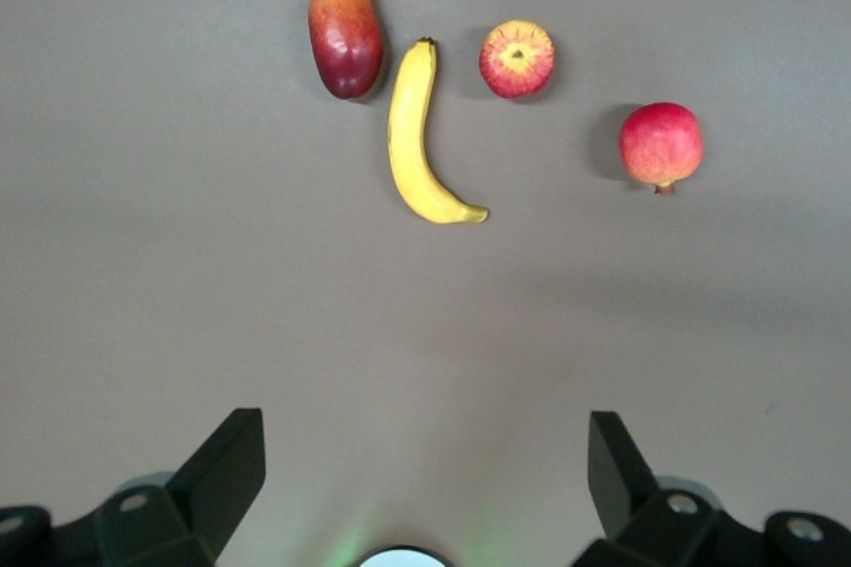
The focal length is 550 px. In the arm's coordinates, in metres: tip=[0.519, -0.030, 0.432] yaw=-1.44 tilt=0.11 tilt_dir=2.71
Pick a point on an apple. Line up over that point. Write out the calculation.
Apple: pixel (518, 50)
Going straight down, the gripper lands at: (475, 216)
Error right in the image ≈ 0.043 m
Error up in the image ≈ 0.159 m
Image right, in the arm's axes = (cos(yaw), sin(yaw)) = (cos(-1.44), sin(-1.44)) = (0.130, -0.991)
Image up, in the arm's axes = (-sin(yaw), cos(yaw)) = (0.991, 0.130)
Move = error right × image right + error up × image up = 0.043 × (0.130, -0.991) + 0.159 × (0.991, 0.130) = (0.163, -0.022) m
New position = tip + move = (0.519, -0.030) + (0.163, -0.022) = (0.682, -0.052) m
Length of the move = √(0.163² + (-0.022)²) = 0.164 m
Lined up already (within 0.02 m)? 0.164 ≥ 0.02, so no
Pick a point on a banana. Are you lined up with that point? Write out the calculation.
Banana: pixel (419, 188)
Going straight down, the gripper lands at: (475, 216)
Error right in the image ≈ -0.053 m
Error up in the image ≈ 0.033 m
Image right, in the arm's axes = (cos(yaw), sin(yaw)) = (cos(-1.44), sin(-1.44)) = (0.130, -0.991)
Image up, in the arm's axes = (-sin(yaw), cos(yaw)) = (0.991, 0.130)
Move = error right × image right + error up × image up = -0.053 × (0.130, -0.991) + 0.033 × (0.991, 0.130) = (0.026, 0.057) m
New position = tip + move = (0.519, -0.030) + (0.026, 0.057) = (0.545, 0.027) m
Length of the move = √(0.026² + 0.057²) = 0.063 m
Lined up (within 0.02 m)? 0.063 ≥ 0.02, so no
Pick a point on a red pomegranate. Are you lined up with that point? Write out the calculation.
Red pomegranate: pixel (660, 136)
Going straight down, the gripper lands at: (475, 216)
Error right in the image ≈ 0.171 m
Error up in the image ≈ 0.080 m
Image right, in the arm's axes = (cos(yaw), sin(yaw)) = (cos(-1.44), sin(-1.44)) = (0.130, -0.991)
Image up, in the arm's axes = (-sin(yaw), cos(yaw)) = (0.991, 0.130)
Move = error right × image right + error up × image up = 0.171 × (0.130, -0.991) + 0.080 × (0.991, 0.130) = (0.102, -0.159) m
New position = tip + move = (0.519, -0.030) + (0.102, -0.159) = (0.621, -0.189) m
Length of the move = √(0.102² + (-0.159)²) = 0.189 m
Lined up (within 0.02 m)? 0.189 ≥ 0.02, so no
